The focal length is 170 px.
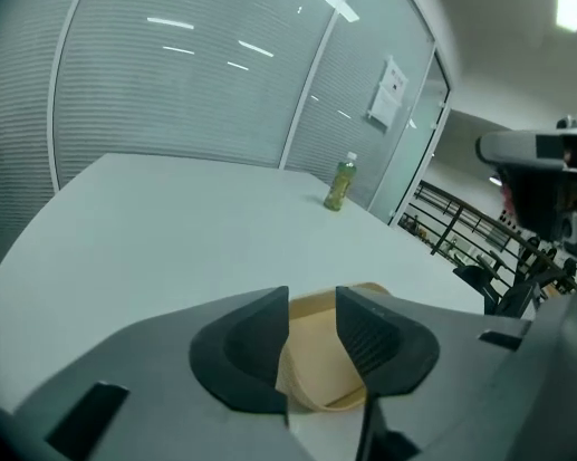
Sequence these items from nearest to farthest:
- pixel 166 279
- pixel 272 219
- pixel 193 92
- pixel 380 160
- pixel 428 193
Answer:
pixel 166 279 → pixel 272 219 → pixel 193 92 → pixel 380 160 → pixel 428 193

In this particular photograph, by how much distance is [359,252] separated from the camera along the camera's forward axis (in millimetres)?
402

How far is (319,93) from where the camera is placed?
0.68m

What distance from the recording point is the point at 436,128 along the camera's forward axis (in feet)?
4.57

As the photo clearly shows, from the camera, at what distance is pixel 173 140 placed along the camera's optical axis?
55.4 centimetres

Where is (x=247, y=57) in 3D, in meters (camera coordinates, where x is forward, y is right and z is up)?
(0.462, -0.190, 0.671)

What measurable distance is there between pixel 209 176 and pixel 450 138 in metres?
5.58

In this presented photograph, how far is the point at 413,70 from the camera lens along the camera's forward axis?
0.75m

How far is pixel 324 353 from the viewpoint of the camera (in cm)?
17.3

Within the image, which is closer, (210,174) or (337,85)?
(210,174)

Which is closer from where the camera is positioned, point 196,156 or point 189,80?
point 189,80

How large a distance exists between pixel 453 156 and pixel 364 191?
4.36 m

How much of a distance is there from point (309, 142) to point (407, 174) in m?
1.57

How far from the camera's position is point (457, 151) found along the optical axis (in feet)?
9.36

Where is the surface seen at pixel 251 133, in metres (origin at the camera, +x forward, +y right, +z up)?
(0.685, -0.177, 0.434)

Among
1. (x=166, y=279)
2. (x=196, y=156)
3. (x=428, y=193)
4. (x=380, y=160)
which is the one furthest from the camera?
(x=428, y=193)

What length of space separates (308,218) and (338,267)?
0.19 m

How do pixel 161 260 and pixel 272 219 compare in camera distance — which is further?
pixel 272 219

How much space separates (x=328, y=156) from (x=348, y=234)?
27.21 inches

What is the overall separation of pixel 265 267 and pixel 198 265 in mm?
108

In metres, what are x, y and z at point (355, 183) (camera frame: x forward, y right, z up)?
(1.237, 0.532, 0.370)

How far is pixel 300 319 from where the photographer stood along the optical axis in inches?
8.02

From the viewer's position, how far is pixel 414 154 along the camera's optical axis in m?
1.48
